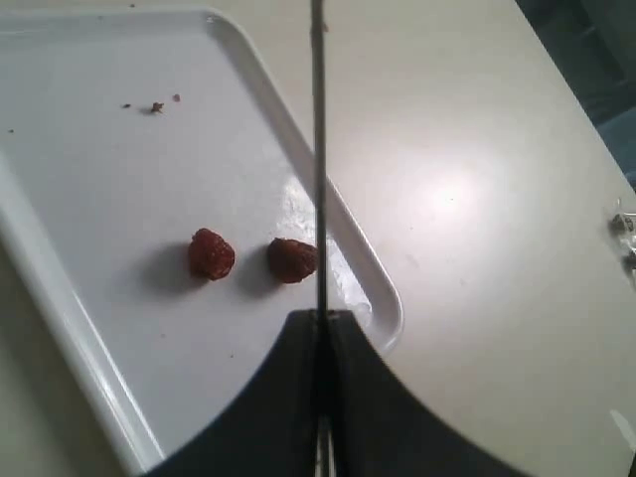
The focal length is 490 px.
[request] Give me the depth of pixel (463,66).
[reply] 55.6 cm.
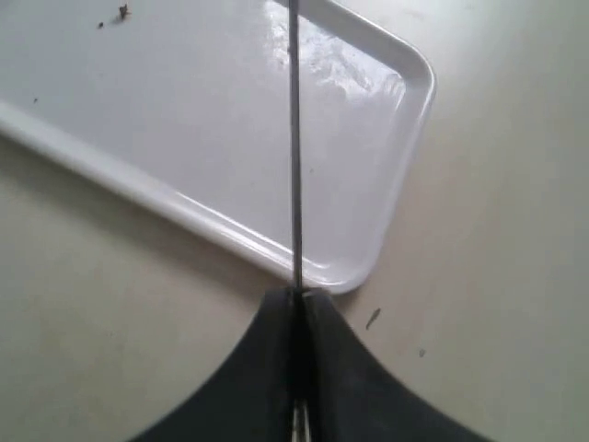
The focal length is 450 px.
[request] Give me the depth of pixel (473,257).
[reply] 28.0 cm.
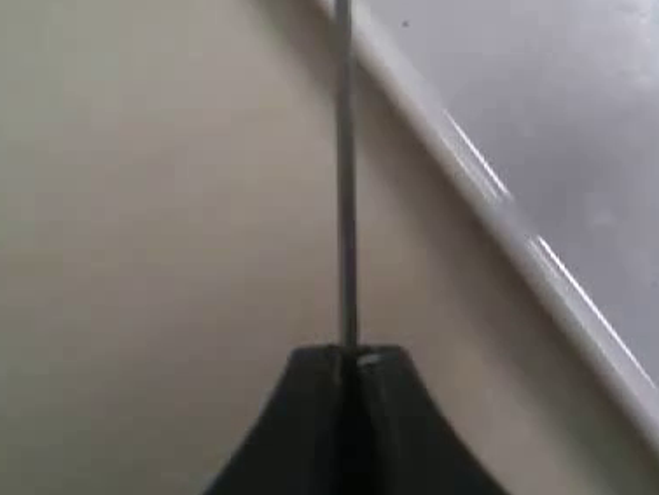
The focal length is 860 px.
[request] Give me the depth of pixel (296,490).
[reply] 8.2 cm.
